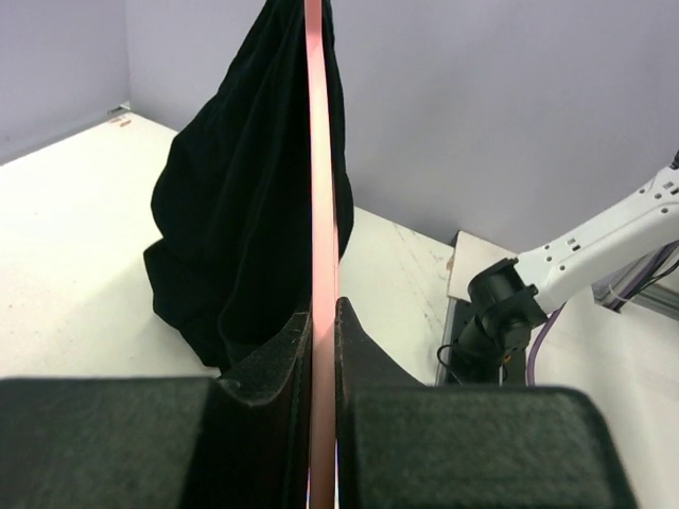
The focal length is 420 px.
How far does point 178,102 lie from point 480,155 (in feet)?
1.978

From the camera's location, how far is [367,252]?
27.42 inches

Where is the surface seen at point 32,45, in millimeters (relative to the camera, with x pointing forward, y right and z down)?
(628, -482, -326)

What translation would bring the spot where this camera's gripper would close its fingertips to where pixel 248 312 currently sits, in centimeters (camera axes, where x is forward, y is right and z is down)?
(14.7, -6.1, 1.4)

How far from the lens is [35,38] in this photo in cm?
63.0

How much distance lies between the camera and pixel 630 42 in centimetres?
56.9

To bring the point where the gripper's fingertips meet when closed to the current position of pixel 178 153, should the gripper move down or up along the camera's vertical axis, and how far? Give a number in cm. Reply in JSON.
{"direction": "up", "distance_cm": 11.1}

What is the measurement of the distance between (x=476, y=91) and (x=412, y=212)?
24.9 centimetres

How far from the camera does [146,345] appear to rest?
46.2cm

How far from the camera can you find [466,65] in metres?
0.644

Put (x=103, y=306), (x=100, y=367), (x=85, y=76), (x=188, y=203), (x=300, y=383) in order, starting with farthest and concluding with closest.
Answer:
1. (x=85, y=76)
2. (x=103, y=306)
3. (x=100, y=367)
4. (x=188, y=203)
5. (x=300, y=383)

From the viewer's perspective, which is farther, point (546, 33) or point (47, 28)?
point (47, 28)

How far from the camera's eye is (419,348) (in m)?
0.571

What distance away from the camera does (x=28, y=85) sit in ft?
2.119

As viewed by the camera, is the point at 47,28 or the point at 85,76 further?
the point at 85,76

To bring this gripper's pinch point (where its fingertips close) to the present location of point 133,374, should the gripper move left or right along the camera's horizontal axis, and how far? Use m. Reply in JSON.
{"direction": "left", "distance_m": 0.217}

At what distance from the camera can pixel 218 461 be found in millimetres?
42

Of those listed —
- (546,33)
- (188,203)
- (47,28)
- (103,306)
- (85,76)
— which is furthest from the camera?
(85,76)

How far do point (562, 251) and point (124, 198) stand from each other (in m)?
0.611

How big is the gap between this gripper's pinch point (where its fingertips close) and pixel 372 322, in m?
0.443

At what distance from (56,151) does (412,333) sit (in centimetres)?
64.2

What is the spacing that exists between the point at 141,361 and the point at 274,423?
0.449 m

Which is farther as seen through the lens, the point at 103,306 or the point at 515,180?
the point at 515,180

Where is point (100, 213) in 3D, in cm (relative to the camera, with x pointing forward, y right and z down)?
(59.3, -35.6, -6.4)

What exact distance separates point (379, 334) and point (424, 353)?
0.222 ft

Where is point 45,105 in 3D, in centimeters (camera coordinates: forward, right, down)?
(68.8, -50.7, -25.6)

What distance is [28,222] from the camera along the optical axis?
545mm
